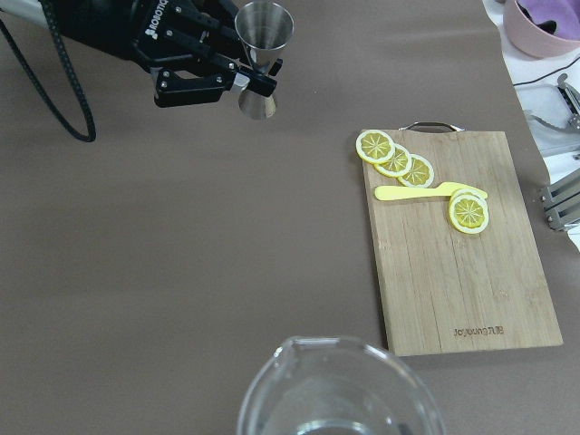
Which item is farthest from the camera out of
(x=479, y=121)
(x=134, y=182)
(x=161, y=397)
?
(x=479, y=121)

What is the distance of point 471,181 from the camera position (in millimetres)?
628

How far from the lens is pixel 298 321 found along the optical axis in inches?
21.16

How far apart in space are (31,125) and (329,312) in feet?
1.589

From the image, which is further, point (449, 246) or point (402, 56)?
point (402, 56)

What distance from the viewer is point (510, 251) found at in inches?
23.42

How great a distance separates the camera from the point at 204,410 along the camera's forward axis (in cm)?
48.5

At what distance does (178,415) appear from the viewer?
48.0 centimetres

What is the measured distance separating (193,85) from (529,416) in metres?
0.562

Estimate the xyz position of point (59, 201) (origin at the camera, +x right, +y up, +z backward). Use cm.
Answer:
(-30.4, 1.9, -54.9)

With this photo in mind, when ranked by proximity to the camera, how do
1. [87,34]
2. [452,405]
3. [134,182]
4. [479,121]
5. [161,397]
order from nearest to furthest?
[87,34] → [161,397] → [452,405] → [134,182] → [479,121]

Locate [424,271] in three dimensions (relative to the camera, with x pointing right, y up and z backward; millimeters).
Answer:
(180, -75, -566)

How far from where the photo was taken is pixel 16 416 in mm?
457

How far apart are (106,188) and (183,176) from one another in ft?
0.336

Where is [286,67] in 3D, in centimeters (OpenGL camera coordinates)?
(-0.7, 24.1, -68.0)

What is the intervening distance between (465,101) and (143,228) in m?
0.551

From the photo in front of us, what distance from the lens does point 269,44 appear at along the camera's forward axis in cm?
37.3

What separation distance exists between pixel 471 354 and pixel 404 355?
9.9 centimetres

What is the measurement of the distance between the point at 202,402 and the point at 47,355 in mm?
187

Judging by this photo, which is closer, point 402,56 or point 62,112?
point 62,112

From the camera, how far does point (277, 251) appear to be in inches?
22.32

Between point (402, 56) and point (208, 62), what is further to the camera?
point (402, 56)

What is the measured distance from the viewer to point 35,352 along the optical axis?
18.99 inches
